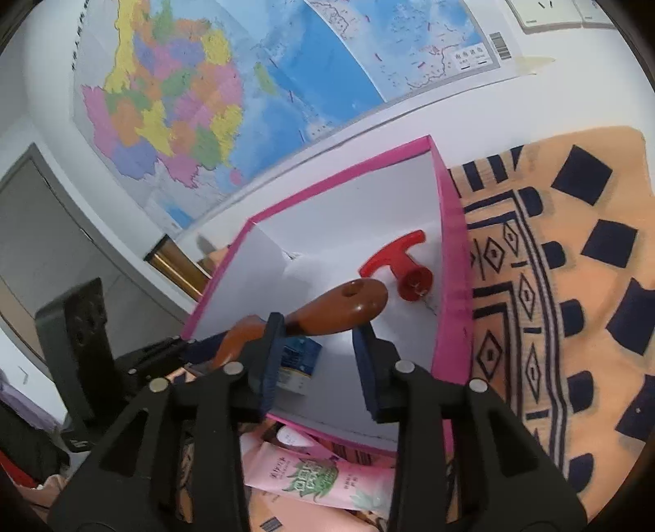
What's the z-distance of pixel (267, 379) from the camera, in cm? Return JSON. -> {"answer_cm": 7.6}
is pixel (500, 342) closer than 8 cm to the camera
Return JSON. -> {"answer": false}
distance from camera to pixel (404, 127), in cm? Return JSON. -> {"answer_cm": 23.4}
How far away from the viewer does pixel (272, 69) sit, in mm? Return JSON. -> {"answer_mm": 228}
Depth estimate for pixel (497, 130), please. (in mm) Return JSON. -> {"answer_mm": 183}
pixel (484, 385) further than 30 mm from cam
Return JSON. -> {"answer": true}
